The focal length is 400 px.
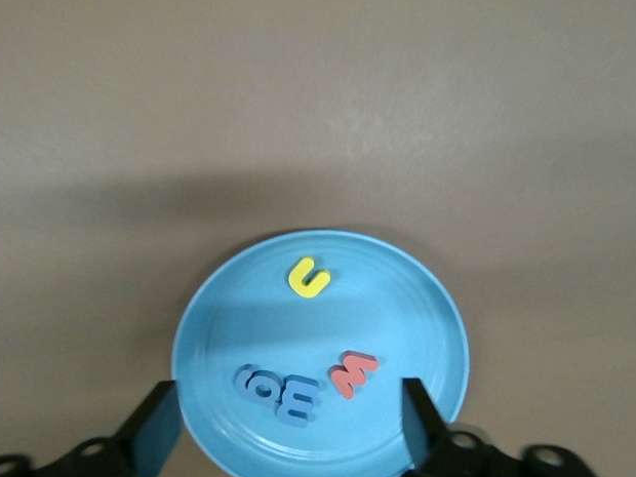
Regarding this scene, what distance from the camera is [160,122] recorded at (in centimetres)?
25.3

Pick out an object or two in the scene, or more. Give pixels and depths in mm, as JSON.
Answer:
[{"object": "blue plate", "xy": [407, 302], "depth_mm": 267}, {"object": "red-pink letter", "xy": [353, 372], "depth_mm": 276}, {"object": "yellow letter", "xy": [297, 280], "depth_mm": 260}]

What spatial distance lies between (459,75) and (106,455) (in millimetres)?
264

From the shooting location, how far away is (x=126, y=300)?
10.78 inches

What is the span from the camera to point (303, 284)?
26.2 cm

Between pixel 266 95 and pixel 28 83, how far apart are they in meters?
0.15

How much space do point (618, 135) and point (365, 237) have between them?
0.18 m

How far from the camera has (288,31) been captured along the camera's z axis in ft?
0.80

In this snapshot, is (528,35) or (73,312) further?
(73,312)

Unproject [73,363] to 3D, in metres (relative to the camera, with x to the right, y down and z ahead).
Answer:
(-0.176, 0.090, 0.282)

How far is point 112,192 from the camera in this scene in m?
0.26

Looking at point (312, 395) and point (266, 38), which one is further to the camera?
point (312, 395)

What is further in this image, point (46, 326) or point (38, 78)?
point (46, 326)

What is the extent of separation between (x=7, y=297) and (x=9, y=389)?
0.07 m

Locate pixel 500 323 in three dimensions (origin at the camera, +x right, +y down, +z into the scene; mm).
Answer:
(131, 62, 285)

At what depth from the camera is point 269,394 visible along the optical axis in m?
0.28

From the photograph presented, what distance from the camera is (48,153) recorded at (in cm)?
25.4

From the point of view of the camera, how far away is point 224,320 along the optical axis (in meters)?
0.27
